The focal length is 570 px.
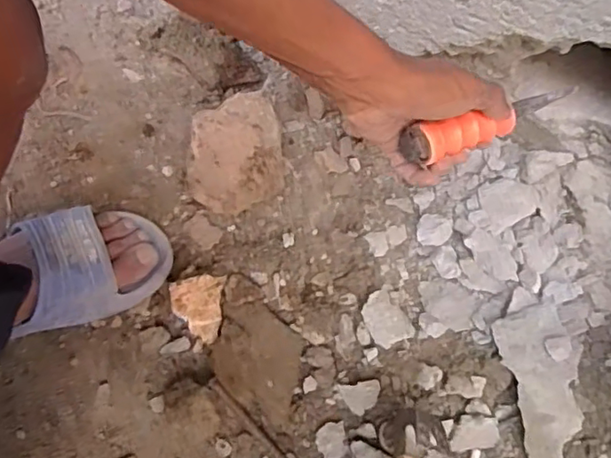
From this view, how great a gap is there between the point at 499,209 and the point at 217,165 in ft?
0.987

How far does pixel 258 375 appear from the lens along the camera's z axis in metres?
0.557

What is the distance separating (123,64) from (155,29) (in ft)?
0.188

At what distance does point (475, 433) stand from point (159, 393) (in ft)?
1.002

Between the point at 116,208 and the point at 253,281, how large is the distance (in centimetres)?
17.5

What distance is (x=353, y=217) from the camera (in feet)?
1.963

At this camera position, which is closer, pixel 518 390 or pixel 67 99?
pixel 518 390

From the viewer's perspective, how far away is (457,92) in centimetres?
39.9

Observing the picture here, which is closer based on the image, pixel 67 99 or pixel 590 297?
pixel 590 297

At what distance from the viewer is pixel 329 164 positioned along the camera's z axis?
606 millimetres

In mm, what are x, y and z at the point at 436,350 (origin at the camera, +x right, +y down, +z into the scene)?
(128, 118, 563)

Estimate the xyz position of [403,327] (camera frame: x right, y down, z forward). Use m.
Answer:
(0.096, 0.096, 0.563)

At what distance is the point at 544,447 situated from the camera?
0.523m

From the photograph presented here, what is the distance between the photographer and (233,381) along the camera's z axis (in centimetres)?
54.7

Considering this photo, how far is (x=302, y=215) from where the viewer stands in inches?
23.68

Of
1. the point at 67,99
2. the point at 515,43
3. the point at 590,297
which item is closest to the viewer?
the point at 515,43

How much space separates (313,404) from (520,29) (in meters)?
0.387

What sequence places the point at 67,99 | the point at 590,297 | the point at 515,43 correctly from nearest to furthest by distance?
the point at 515,43 < the point at 590,297 < the point at 67,99

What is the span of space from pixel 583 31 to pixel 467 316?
27.0 centimetres

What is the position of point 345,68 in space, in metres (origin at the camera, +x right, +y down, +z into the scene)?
(0.026, -0.107, 0.381)

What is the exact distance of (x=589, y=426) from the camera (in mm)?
547

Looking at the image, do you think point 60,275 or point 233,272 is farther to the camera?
point 233,272

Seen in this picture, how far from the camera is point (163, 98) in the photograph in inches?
25.23
